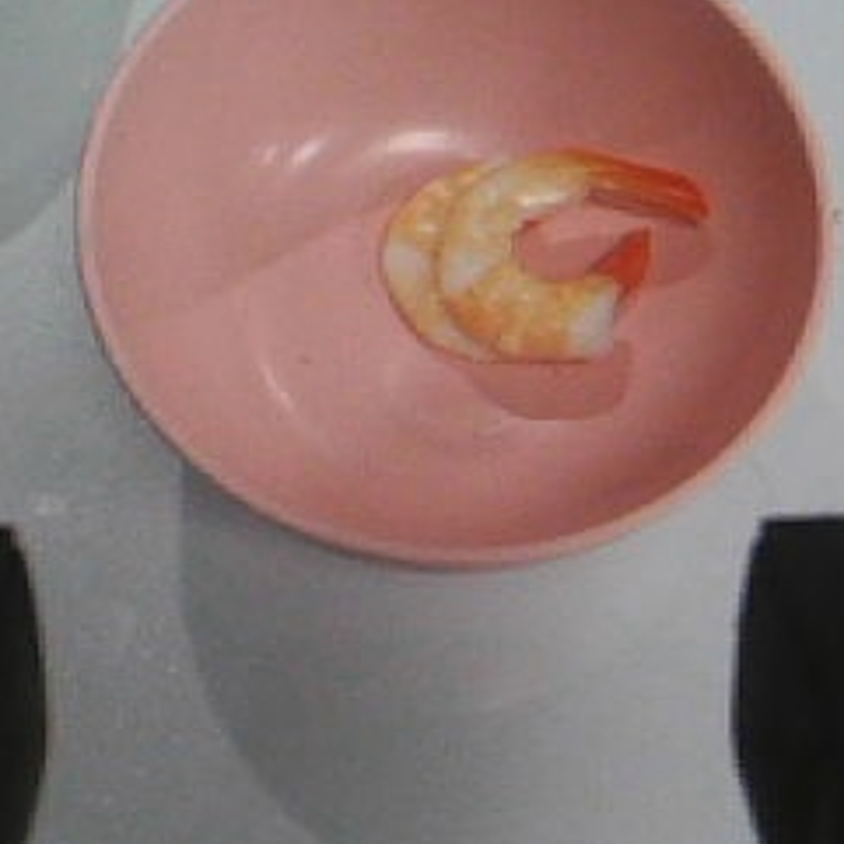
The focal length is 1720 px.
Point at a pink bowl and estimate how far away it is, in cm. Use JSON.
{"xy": [379, 47], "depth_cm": 35.2}
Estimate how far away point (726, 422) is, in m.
0.298
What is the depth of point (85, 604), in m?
0.334
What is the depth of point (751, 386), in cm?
30.2
